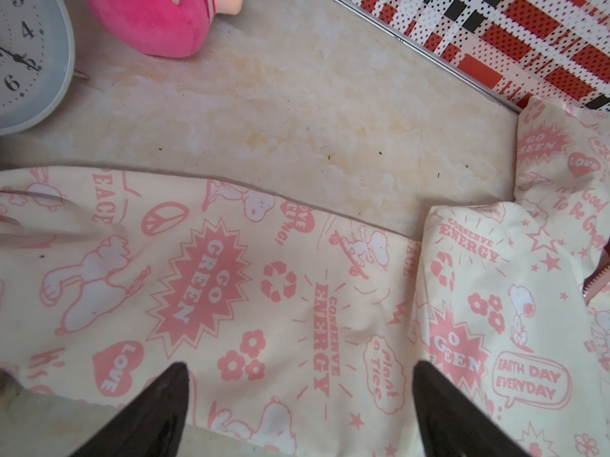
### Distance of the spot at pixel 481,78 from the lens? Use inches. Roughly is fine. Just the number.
16

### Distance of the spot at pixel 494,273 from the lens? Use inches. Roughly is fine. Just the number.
10

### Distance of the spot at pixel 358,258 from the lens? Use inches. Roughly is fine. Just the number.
9

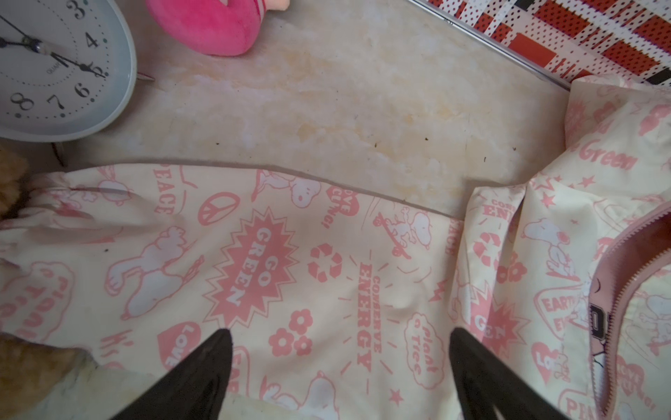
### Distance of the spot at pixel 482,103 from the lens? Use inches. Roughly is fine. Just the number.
11

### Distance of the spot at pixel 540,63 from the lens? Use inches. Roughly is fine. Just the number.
15

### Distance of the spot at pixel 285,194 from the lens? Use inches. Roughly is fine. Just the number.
7

